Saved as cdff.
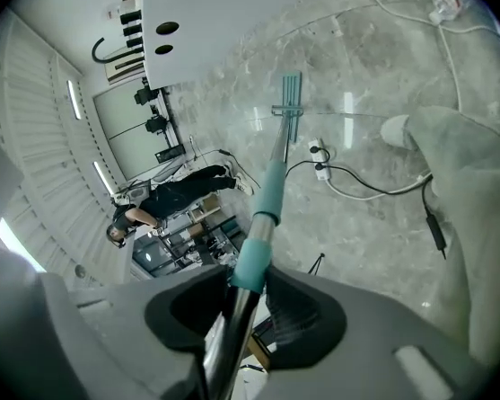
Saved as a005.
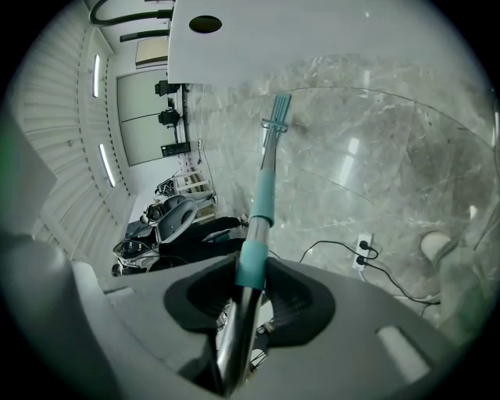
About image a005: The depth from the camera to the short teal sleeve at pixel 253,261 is 10.1 centimetres.
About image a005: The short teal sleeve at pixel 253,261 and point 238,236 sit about 202.1 centimetres from each other.
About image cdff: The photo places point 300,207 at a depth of 93.9 centimetres.
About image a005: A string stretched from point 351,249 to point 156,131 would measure 571.4 centimetres.
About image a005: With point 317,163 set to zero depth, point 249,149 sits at 47.9 centimetres.
